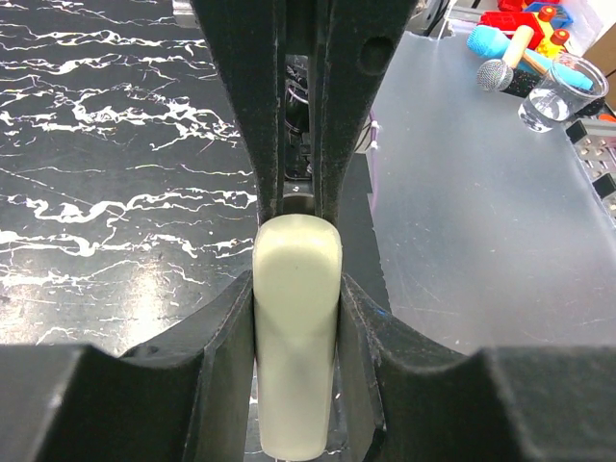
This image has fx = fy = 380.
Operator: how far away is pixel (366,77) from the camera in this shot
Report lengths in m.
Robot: Around 0.092 meters
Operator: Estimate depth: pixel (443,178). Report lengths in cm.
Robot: Around 52.4 centimeters
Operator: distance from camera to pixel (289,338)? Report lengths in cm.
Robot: Around 12.4 centimeters
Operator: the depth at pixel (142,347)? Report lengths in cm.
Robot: Around 7.3 centimeters
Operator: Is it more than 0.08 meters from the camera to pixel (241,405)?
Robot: Yes
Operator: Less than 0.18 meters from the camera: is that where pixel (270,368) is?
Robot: Yes
